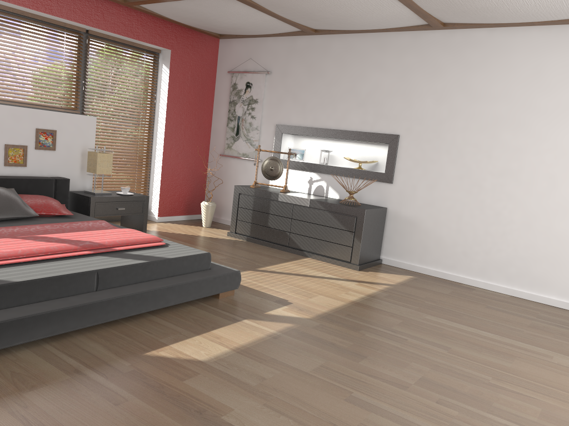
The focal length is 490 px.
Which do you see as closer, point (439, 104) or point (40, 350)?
point (40, 350)

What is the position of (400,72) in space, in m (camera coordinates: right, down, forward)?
(1.20, -1.44, 5.07)

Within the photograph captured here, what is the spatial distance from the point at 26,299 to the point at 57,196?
98.9 inches

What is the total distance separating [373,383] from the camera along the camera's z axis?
2.48 meters

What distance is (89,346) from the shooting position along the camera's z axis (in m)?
2.52

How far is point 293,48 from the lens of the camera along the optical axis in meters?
5.83

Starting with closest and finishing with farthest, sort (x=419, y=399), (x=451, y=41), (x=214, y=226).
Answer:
(x=419, y=399)
(x=451, y=41)
(x=214, y=226)

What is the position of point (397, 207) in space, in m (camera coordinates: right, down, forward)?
(1.18, -0.06, 5.16)

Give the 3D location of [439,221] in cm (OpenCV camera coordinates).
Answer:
(154, 8, 491)

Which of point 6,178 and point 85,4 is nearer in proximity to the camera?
point 6,178

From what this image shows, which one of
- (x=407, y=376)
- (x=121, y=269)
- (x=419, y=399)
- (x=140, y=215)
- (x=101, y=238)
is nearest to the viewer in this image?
(x=419, y=399)

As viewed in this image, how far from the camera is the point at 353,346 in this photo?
2918 millimetres

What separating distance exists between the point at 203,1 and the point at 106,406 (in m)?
3.79

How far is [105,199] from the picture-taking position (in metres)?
4.90

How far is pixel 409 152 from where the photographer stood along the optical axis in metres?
5.06

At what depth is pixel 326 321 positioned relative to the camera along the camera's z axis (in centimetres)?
328

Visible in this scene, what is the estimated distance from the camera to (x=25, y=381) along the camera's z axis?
212 cm

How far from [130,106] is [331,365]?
14.1ft

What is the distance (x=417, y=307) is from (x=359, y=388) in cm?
160

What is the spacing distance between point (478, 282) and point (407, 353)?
2.11 metres

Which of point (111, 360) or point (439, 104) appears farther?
point (439, 104)

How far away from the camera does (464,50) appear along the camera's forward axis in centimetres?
470

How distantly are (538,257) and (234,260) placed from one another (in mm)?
2752
